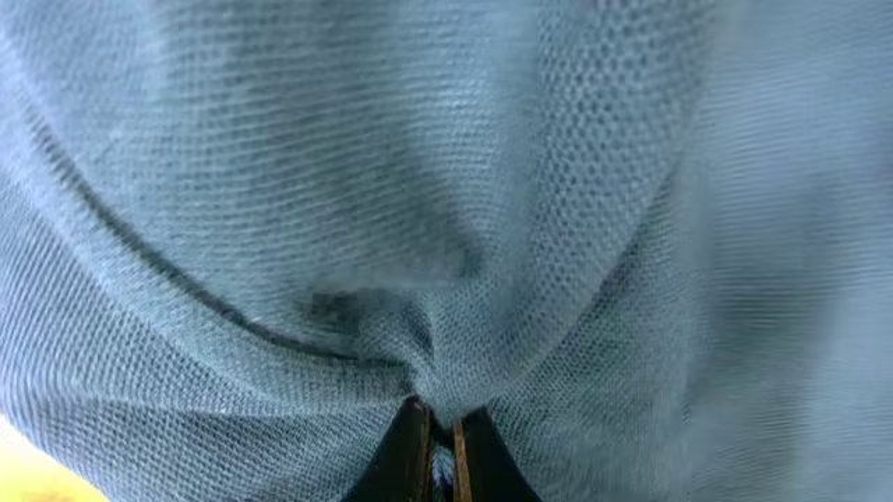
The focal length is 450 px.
how much to move the arm left or right and up or down so it lines up with the blue garment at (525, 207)
Measure in cm. Use a full sentence.

For a straight-on approach to the blue garment, shift the end effector 1.4 cm right and 4.5 cm up.

